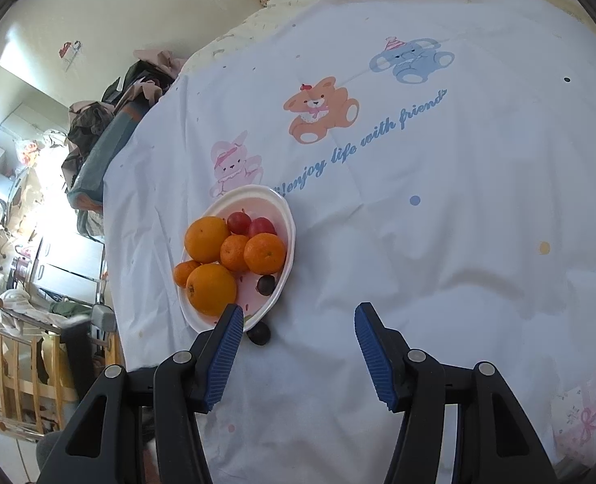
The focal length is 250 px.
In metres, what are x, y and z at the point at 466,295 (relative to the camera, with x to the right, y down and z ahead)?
(0.133, 0.041, 0.162)

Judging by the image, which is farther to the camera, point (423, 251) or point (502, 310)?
point (423, 251)

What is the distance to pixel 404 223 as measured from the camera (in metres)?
0.209

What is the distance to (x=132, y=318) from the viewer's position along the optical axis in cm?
36.5

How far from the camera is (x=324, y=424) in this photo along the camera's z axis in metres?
0.173

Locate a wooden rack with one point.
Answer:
(20, 381)

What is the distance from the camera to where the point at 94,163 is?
1.546ft

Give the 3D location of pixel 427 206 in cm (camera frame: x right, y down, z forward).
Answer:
(11.6, -3.2, 20.2)

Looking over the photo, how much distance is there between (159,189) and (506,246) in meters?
0.587

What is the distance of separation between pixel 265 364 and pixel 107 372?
0.637ft

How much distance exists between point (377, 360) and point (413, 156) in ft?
0.691

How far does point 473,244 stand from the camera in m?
0.169

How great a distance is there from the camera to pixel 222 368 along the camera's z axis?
0.276 feet

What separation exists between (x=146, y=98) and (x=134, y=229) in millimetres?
620

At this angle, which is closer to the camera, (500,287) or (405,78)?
(500,287)

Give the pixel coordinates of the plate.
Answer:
(286, 215)

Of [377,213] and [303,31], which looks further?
[303,31]

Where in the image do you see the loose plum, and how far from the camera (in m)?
[259, 333], 0.240 m

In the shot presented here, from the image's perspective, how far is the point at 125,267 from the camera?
445mm

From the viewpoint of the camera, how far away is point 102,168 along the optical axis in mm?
492
